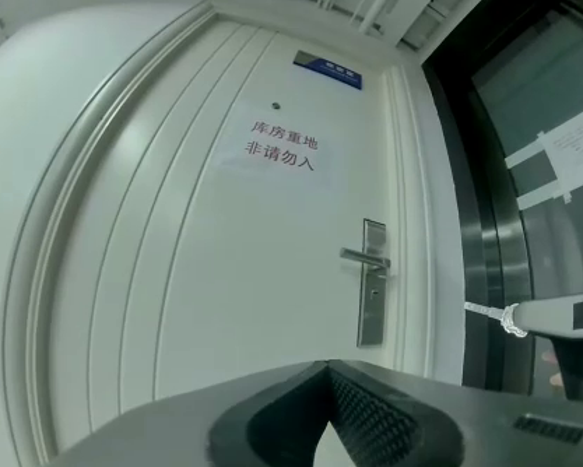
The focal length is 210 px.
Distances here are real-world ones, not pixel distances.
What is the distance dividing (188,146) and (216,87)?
24.6cm

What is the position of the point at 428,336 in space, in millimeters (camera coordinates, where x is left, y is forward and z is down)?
(-337, 416, 254)

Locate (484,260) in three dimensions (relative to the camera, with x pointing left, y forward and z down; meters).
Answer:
(-0.578, 0.475, 0.069)

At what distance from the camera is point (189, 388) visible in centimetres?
34.7

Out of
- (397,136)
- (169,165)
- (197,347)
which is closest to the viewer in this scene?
(197,347)

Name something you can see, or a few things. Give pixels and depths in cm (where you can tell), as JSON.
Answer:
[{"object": "paper sign", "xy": [281, 147], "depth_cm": 56.9}, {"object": "key", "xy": [483, 309]}, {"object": "lock plate", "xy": [371, 309], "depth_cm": 45.8}]

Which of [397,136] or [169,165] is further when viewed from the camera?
[397,136]

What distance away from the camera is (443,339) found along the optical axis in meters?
0.437

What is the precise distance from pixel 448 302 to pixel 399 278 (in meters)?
0.190

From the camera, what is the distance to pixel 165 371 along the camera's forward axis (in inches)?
13.77

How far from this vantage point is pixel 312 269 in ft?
1.568

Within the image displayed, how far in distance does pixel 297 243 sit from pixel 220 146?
32.3 cm

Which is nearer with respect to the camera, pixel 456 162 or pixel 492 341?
pixel 492 341

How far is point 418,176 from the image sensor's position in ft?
1.910

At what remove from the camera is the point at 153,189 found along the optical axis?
1.526ft

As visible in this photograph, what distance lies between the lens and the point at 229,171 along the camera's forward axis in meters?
0.516

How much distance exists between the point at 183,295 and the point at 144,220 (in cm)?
19.2

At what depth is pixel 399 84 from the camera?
2.517ft
